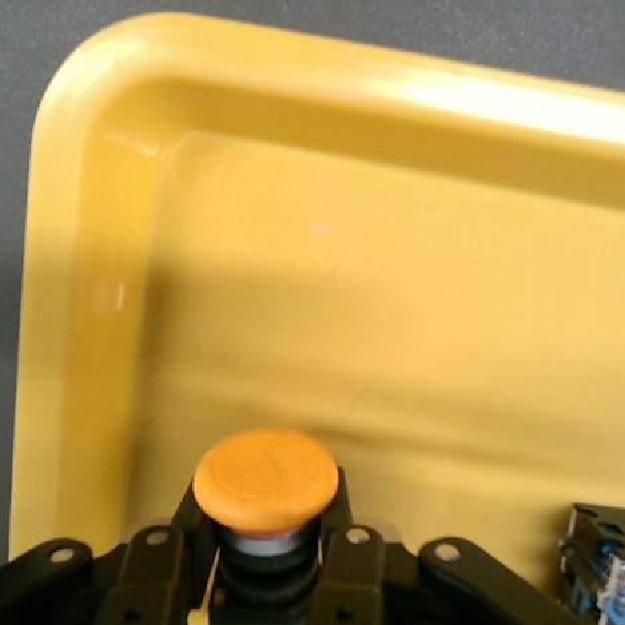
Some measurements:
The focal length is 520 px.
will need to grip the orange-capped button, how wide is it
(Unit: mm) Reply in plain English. 36 mm or so.
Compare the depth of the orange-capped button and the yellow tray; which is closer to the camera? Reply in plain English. That's the orange-capped button.
